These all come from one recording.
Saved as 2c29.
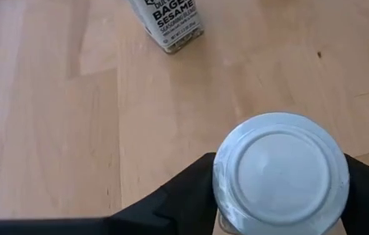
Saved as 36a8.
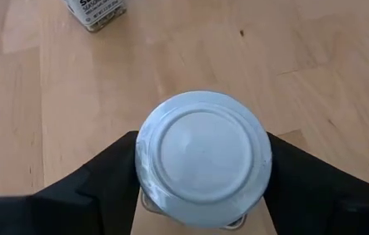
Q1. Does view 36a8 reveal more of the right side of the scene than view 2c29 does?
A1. Yes.

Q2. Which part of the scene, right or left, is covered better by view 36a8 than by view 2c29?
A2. Right.

